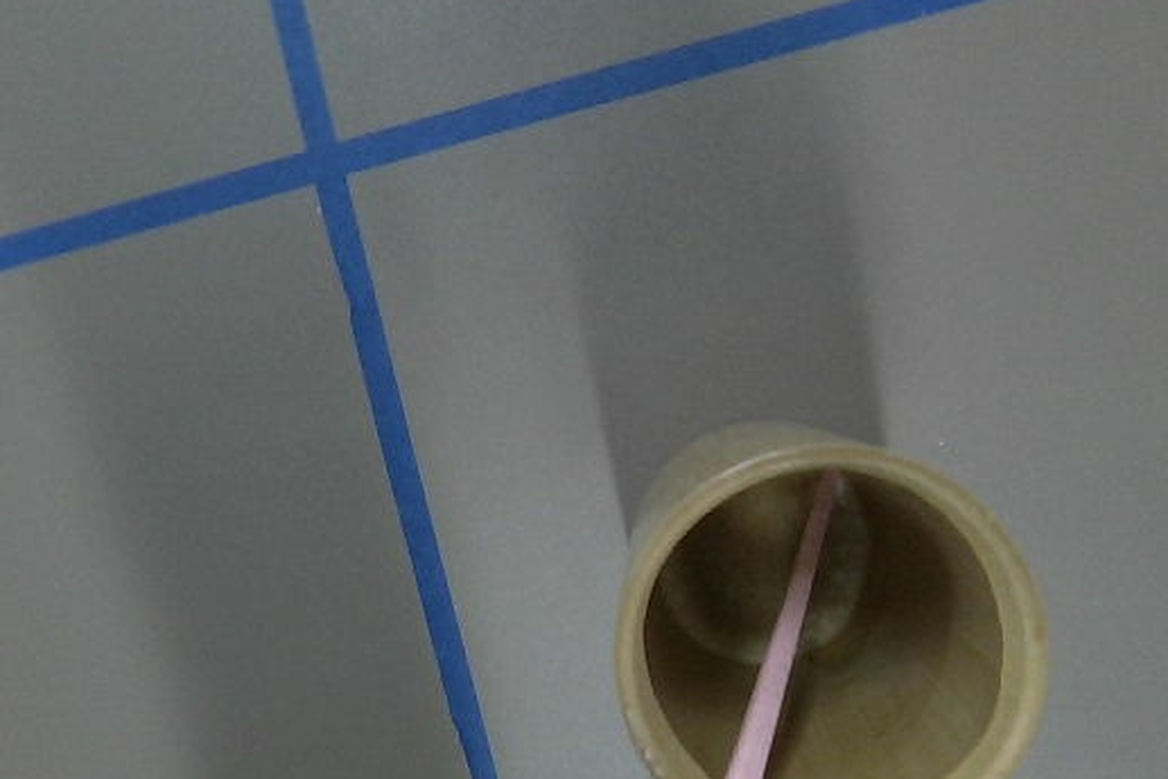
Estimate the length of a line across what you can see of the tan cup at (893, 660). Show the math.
Real span ≈ 8.0 cm
Edge pixels: (619, 615), (1045, 685)
Apparent span = sqrt((1045 - 619)^2 + (685 - 615)^2) = 432 px
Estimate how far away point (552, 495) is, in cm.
32.5
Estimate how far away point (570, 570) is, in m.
0.328
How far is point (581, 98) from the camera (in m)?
0.308
